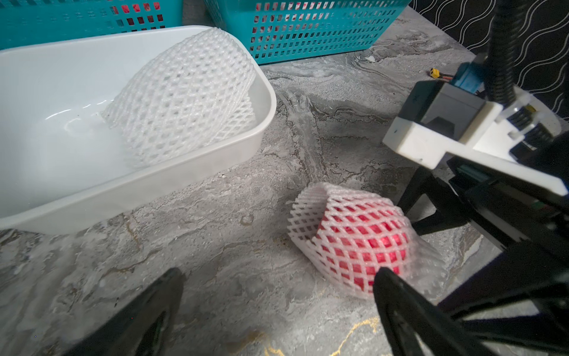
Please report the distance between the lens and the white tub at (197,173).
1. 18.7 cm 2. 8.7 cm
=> 1
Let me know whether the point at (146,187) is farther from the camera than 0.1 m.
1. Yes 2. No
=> 1
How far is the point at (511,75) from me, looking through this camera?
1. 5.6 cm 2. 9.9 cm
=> 2
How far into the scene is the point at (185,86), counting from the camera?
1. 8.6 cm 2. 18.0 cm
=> 2
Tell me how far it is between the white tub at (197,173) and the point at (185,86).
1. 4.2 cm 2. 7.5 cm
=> 2
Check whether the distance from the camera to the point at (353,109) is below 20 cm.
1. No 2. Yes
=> 1
